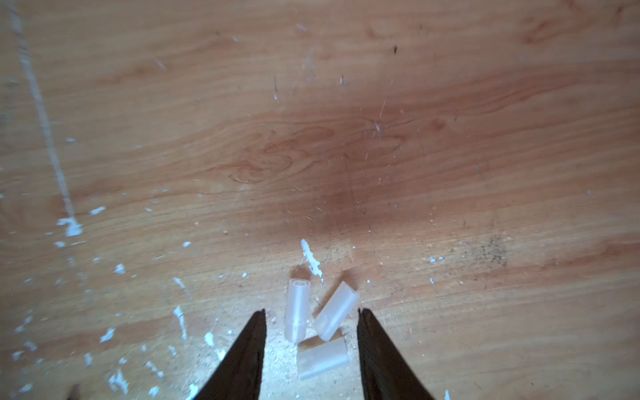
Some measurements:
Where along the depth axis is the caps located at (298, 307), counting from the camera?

6.2 inches

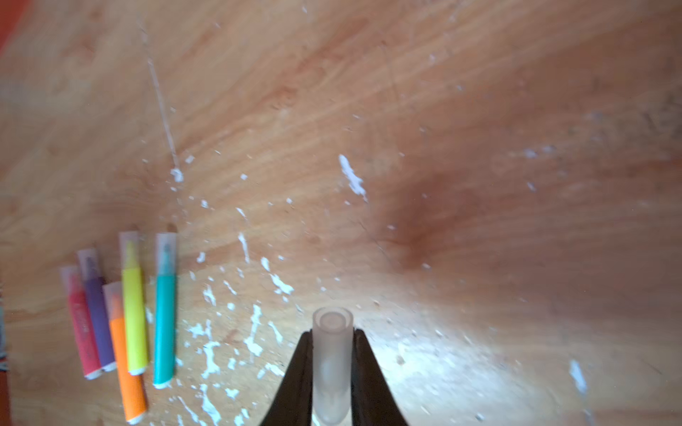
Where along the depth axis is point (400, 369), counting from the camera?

5.5 inches

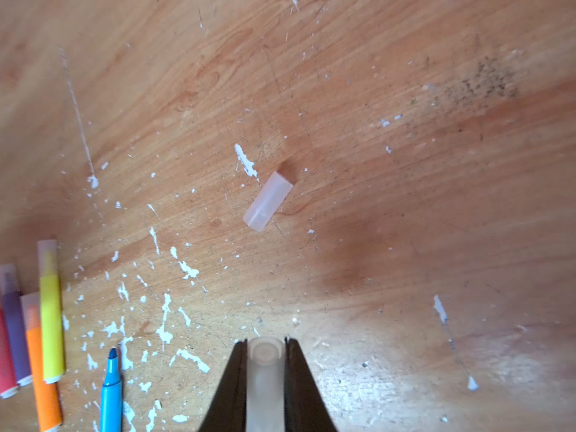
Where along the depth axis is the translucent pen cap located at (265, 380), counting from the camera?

3.5 inches

